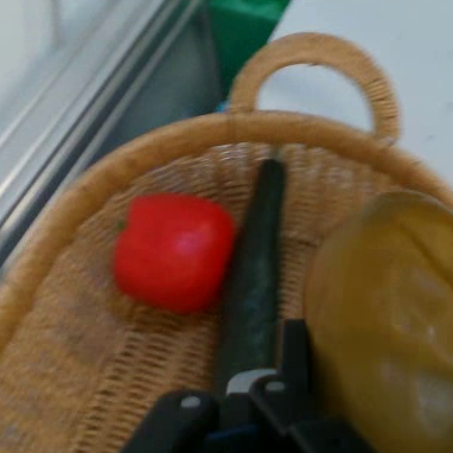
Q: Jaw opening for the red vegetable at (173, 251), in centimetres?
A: 6.4 centimetres.
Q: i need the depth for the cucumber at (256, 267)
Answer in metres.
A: 0.404 metres.
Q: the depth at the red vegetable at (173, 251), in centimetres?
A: 39.7 centimetres.
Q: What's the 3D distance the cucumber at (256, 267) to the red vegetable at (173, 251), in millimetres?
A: 47 millimetres.
